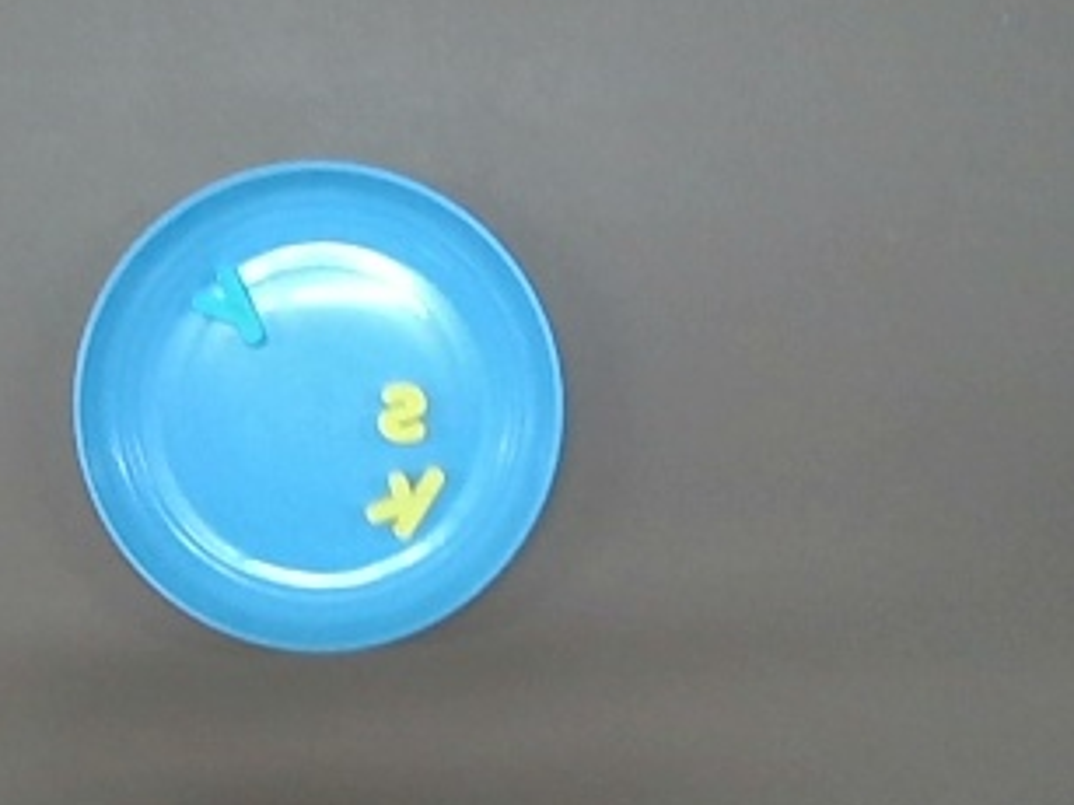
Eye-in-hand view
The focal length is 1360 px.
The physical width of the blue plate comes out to 0.198 metres.
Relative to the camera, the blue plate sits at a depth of 0.568 metres.
